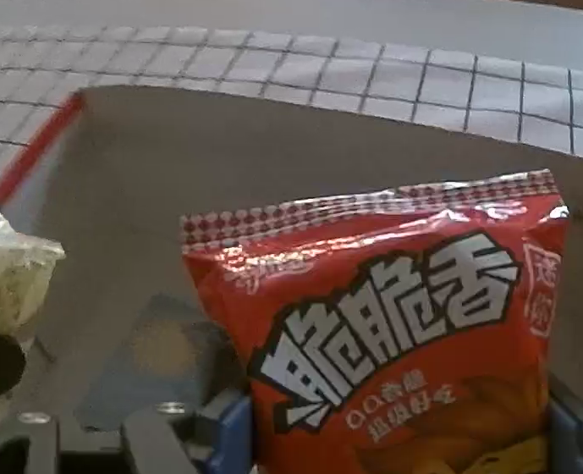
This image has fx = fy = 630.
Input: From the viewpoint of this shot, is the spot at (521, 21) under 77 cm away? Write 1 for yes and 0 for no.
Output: 1
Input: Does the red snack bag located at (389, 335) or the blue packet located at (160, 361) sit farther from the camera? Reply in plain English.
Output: Between the red snack bag located at (389, 335) and the blue packet located at (160, 361), the more distant from the lens is the blue packet.
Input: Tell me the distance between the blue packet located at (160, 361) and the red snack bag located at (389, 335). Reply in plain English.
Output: The segment joining the blue packet located at (160, 361) and the red snack bag located at (389, 335) has a length of 19.8 cm.
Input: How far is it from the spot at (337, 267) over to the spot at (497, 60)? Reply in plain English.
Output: The spot at (337, 267) and the spot at (497, 60) sit about 39.6 cm from each other.
